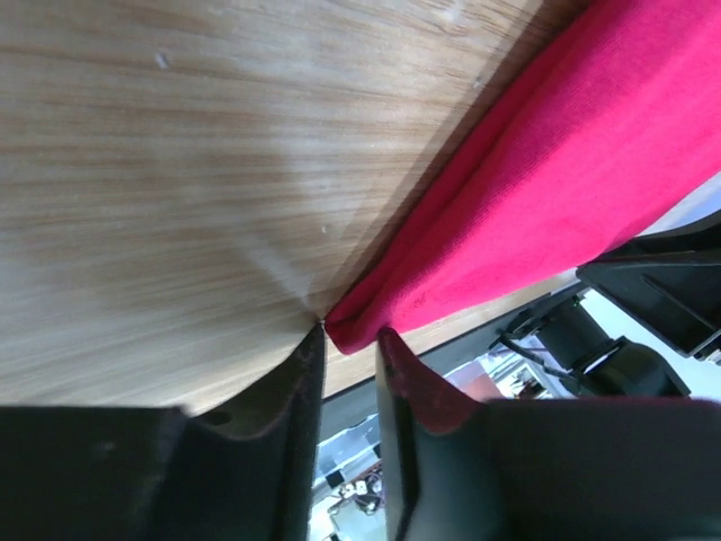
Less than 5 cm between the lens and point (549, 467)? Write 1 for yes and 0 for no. 1
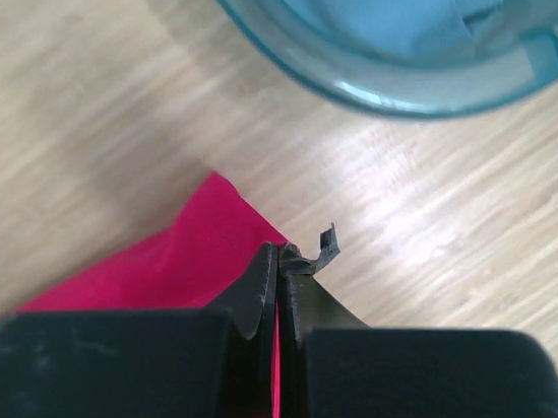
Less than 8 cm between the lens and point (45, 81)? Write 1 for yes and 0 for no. 0
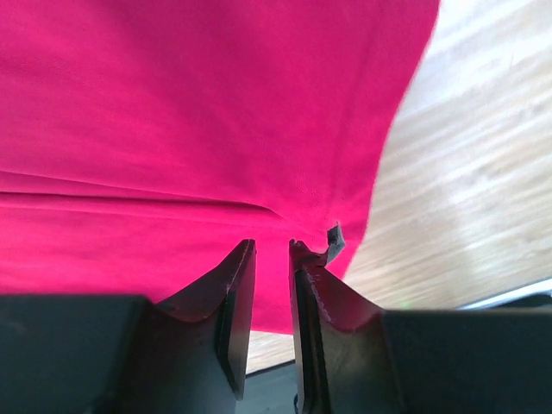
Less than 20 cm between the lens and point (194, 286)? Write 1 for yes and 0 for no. 1
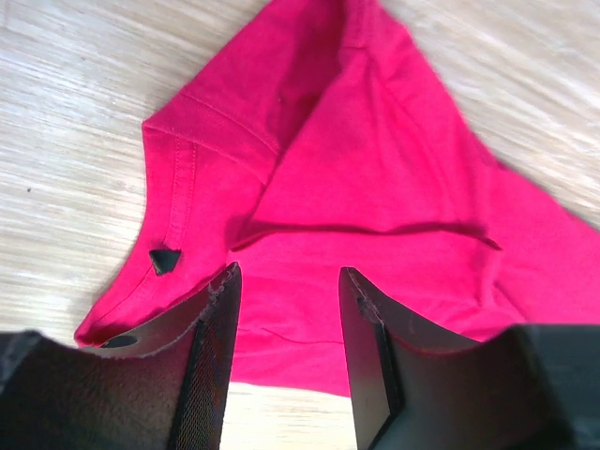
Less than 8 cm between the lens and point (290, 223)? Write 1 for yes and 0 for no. 0
